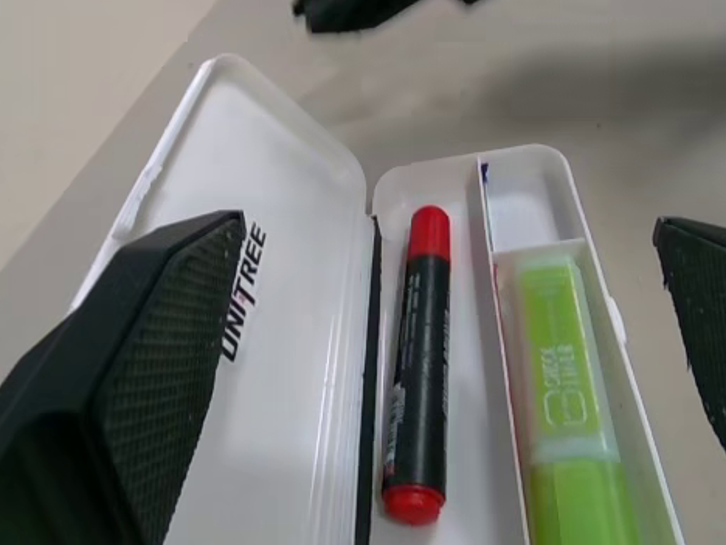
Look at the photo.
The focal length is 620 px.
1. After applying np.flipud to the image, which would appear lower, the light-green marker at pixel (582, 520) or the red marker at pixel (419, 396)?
The red marker.
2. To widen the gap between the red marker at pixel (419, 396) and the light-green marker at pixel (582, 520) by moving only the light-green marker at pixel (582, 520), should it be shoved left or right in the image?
Right.
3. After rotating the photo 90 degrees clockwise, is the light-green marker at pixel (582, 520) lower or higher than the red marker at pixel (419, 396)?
Lower.
